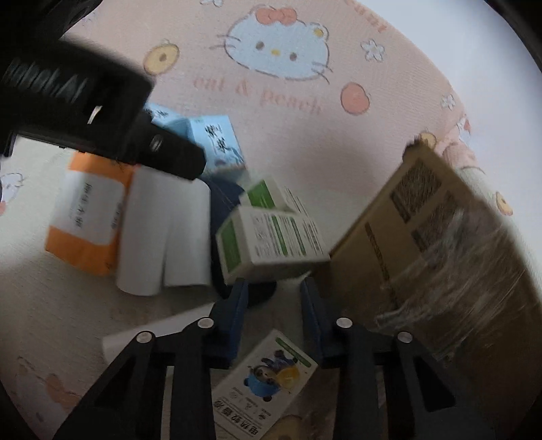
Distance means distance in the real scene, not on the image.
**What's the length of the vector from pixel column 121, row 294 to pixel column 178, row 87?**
330mm

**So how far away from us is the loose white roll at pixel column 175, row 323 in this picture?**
158mm

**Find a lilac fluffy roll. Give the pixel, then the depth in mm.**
No lilac fluffy roll in this image

